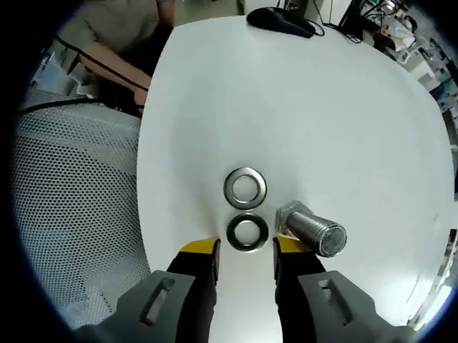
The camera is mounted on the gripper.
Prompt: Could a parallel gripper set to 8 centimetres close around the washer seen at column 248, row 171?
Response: Yes.

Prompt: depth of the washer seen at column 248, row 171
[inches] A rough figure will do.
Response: ~5 inches.

